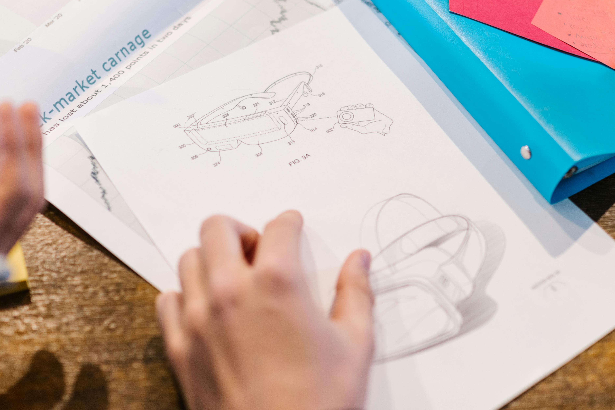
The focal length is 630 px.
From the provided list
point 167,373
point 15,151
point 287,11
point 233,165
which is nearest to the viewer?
point 15,151

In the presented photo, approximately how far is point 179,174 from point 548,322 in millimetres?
300

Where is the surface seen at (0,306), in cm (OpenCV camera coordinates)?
(-23, 7, 44)

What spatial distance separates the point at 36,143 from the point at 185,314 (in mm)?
145

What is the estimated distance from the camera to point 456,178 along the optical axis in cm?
53

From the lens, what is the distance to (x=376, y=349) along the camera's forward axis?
449 millimetres

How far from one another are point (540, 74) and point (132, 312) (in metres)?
0.39

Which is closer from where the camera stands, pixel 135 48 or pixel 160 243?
pixel 160 243

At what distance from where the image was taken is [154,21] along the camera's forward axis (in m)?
0.59

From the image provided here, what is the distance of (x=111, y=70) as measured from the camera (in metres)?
0.57

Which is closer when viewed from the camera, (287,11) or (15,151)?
(15,151)

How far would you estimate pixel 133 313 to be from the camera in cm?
45

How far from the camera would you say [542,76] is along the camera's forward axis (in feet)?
1.78

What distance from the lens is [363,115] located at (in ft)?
1.80

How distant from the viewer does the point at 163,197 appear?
1.63ft

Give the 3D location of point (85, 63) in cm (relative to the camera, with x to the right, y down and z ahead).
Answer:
(-21, -13, 56)

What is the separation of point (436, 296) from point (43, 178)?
29cm

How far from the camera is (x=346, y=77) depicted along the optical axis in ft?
1.87

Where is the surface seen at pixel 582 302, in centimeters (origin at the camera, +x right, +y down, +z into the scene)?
(20, 7, 48)

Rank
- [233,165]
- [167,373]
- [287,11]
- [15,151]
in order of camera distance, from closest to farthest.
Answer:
[15,151] → [167,373] → [233,165] → [287,11]

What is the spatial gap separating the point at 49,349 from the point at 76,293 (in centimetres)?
5

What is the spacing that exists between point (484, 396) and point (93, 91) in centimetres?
41

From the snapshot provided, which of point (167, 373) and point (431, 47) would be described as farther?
point (431, 47)
